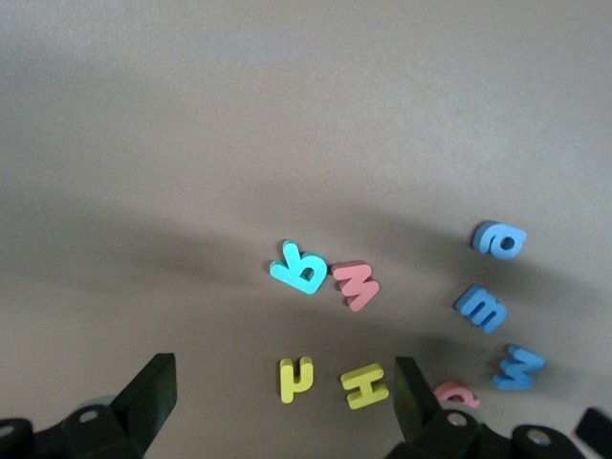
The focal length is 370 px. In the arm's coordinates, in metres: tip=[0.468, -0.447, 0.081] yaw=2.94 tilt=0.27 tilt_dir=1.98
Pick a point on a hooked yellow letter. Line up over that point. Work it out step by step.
Hooked yellow letter: pixel (294, 380)
Going straight down, the gripper lands at: (272, 287)
Offset right in the picture ~ 0.012 m
Offset up in the picture ~ -0.075 m
Picture right, in the arm's axes = (cos(yaw), sin(yaw)) = (cos(2.94), sin(2.94)) = (-0.980, 0.200)
Picture up, in the arm's axes = (-sin(yaw), cos(yaw)) = (-0.200, -0.980)
Move = offset right * picture right + offset up * picture up = 0.012 * (-0.980, 0.200) + (-0.075) * (-0.200, -0.980) = (0.003, 0.076) m
New position = tip + move = (0.468, -0.447) + (0.003, 0.076) = (0.471, -0.371) m
Distance to move = sqrt(0.003**2 + 0.076**2) = 0.076 m
Lined up already (within 0.02 m)? 0.076 >= 0.02, so no
